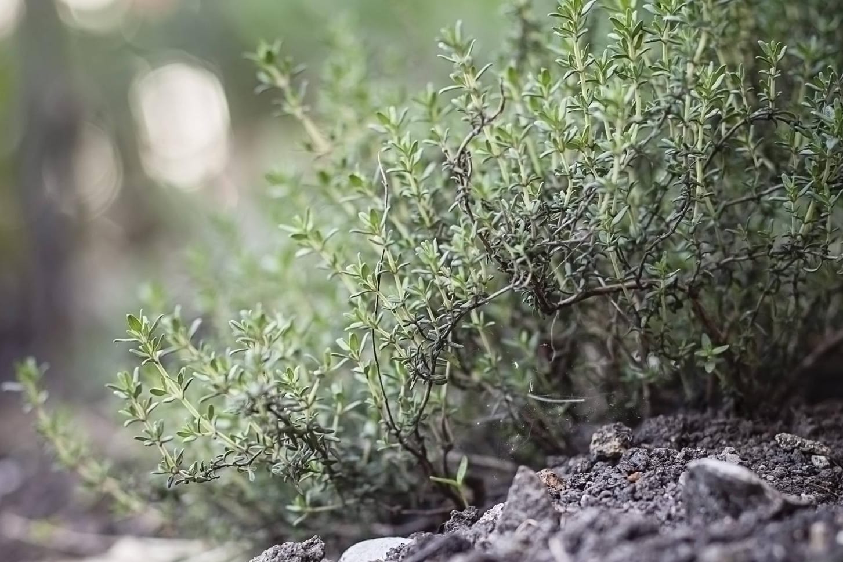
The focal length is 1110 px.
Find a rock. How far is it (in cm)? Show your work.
Position in the image: (730, 492)
Opposite edges: (682, 483), (803, 506)
Apparent size = √((803 - 682)² + (506 - 483)²) = 123 px
Actual size ≈ 3.8 cm
Depth = focal length × actual size / apparent size = 1110 × 3.8 / 123 = 34.3 cm
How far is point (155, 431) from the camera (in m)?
0.404
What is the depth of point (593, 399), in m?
0.451
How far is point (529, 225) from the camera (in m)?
0.395
